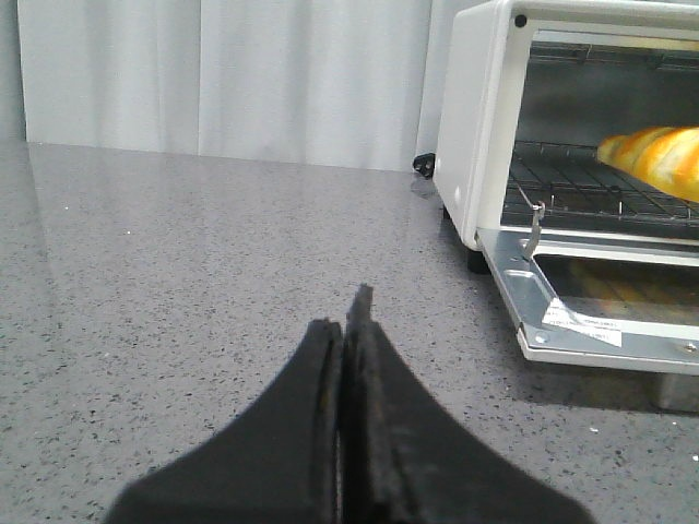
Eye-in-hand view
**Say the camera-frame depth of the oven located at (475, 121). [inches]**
around 15.4 inches

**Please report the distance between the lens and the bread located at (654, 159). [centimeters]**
around 39.1 centimeters

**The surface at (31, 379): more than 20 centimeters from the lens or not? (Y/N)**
Y

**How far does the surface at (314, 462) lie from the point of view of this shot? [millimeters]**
around 64 millimeters

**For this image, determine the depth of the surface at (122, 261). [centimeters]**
around 41.0 centimeters

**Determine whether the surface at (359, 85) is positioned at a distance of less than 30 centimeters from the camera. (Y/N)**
N

